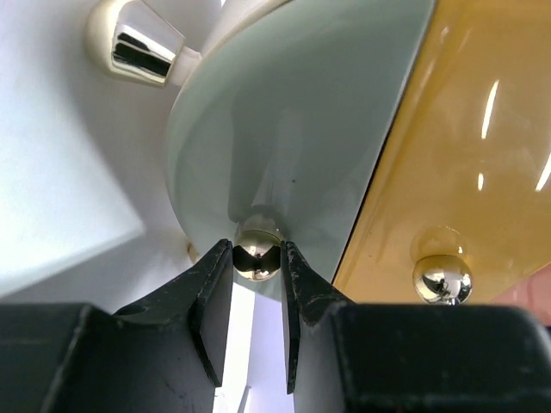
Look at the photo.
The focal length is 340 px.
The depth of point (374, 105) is 0.10 metres.
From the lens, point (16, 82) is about 0.08 metres away.
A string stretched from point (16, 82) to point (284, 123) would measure 0.07 metres.
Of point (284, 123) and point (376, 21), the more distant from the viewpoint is point (284, 123).
